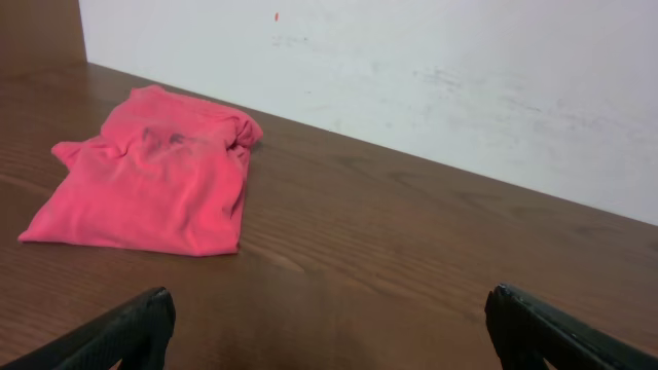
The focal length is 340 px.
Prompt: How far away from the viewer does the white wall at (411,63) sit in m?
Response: Seen from the camera, the white wall at (411,63) lies at a depth of 0.550 m.

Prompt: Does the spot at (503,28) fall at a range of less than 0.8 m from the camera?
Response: Yes

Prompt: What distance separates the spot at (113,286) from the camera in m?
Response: Looking through the camera, the spot at (113,286) is about 0.269 m away.

